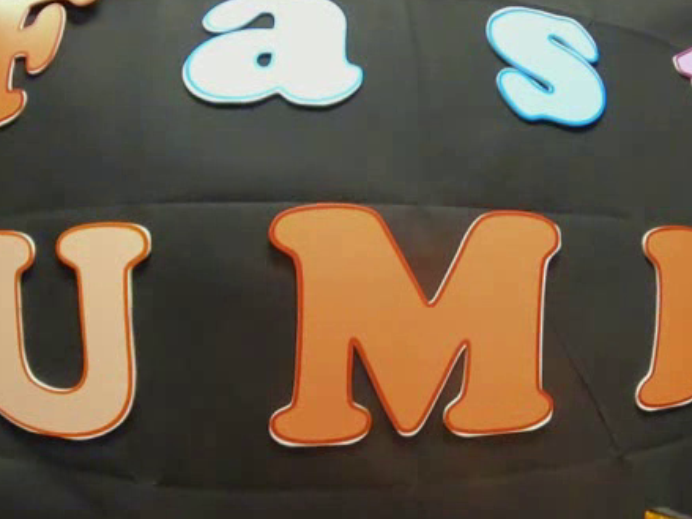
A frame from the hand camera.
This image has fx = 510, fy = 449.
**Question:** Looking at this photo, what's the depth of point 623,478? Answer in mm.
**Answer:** 624 millimetres.

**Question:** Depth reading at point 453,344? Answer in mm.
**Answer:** 612 millimetres.

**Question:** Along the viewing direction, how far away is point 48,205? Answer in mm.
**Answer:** 590 millimetres.

